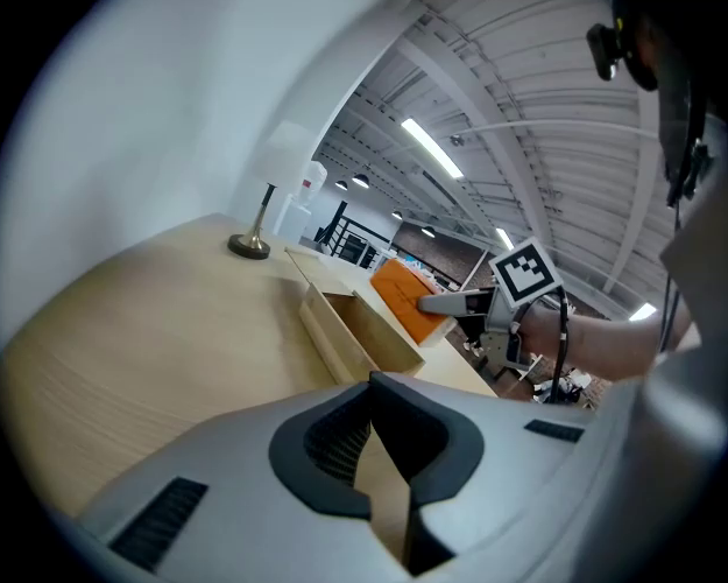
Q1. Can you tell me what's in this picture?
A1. A fisheye view from a gripper shows a light wooden table with a lamp and an open wooden box, while a person's arm with another gripper holds an orange object beside the box.

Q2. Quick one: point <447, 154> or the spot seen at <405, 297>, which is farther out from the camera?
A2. Point <447, 154>.

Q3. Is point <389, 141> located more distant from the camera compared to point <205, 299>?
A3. Yes.

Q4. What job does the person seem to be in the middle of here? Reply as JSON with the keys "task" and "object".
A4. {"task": "moving an object into or out of an open wooden box using a gripper", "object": "orange item"}

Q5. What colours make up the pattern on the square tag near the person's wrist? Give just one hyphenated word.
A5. Black-and-white

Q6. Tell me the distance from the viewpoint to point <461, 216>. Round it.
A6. ~3.9 m.

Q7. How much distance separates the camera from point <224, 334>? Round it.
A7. ~0.2 m.

